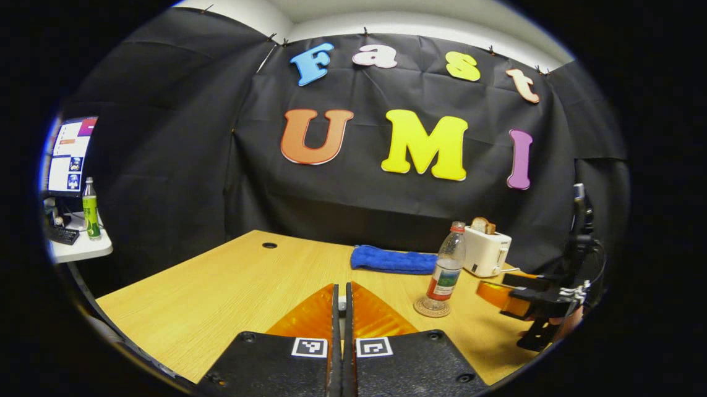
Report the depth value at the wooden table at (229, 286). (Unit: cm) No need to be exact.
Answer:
31
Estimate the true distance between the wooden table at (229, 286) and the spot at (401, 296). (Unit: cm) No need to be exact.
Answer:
39
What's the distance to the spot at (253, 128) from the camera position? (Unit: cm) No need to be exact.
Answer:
77
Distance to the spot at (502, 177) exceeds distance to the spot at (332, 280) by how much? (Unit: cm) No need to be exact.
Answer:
20
